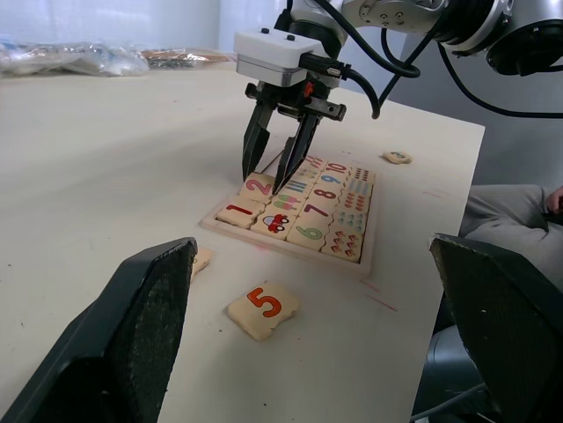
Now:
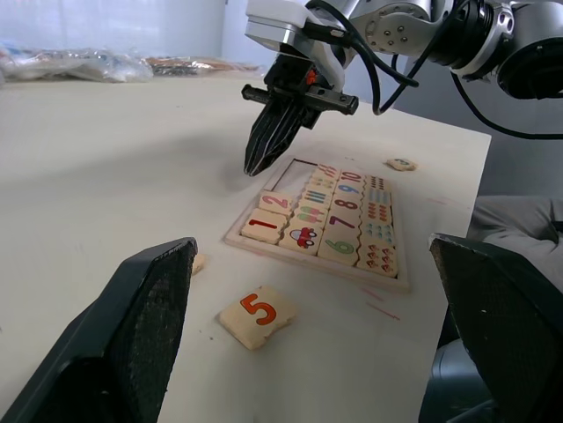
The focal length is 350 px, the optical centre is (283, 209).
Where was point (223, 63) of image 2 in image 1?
[218, 55]
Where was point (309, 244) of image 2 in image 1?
[279, 229]
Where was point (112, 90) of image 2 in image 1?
[107, 84]
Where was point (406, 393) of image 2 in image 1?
[354, 360]
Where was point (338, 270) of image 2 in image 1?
[306, 254]
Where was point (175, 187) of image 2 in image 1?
[161, 178]
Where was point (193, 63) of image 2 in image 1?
[189, 56]
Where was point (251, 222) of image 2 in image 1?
[228, 207]
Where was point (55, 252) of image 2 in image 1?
[46, 237]
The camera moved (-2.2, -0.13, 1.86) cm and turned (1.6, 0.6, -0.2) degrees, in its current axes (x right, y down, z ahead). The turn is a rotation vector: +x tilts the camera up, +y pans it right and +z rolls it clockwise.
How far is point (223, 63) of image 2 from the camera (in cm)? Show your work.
Same point in image 1: (218, 55)
Lens distortion: small
Corrected for the turn = (218, 55) rotated by (-1.6, -0.6, 0.2) degrees = (216, 66)
Parallax in x = 216 - 223 = -7 px, too small to triangulate
Depth ~ 88.6 cm
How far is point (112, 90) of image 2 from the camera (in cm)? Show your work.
Same point in image 1: (107, 84)
Lens distortion: small
Corrected for the turn = (107, 84) rotated by (-1.6, -0.6, 0.2) degrees = (105, 94)
Parallax in x = 105 - 112 = -7 px, too small to triangulate
Depth ~ 55.7 cm
